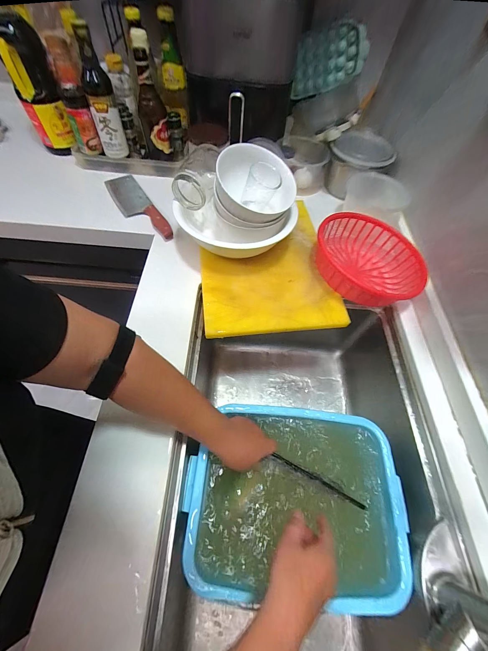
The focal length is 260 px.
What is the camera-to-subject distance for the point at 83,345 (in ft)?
0.807

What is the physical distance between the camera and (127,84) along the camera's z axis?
27.16 inches

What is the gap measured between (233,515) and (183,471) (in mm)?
105

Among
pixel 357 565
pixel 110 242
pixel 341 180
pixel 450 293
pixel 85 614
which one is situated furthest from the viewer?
pixel 341 180

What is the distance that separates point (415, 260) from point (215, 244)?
1.405ft

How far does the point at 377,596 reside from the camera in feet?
1.168

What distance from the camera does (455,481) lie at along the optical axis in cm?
39.0

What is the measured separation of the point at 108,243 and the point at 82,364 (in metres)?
0.481

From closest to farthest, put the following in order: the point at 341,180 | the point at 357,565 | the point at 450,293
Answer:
1. the point at 357,565
2. the point at 450,293
3. the point at 341,180

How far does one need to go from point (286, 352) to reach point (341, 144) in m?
0.611

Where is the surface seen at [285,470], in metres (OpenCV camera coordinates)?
(0.072, 0.249, 0.440)

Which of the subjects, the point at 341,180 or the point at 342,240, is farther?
the point at 341,180

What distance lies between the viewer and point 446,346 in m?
0.475

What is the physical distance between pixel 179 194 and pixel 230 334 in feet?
0.967

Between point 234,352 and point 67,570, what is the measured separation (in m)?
0.492

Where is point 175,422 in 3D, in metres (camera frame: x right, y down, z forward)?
(-0.088, 0.125, 0.333)

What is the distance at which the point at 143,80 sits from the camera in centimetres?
56.7

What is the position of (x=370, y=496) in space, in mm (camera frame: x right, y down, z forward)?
(213, 288, 433)

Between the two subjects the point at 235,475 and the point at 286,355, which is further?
the point at 286,355

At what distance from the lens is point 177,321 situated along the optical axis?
0.580m

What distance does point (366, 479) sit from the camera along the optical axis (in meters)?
0.443

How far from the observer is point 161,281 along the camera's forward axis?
1.989 ft
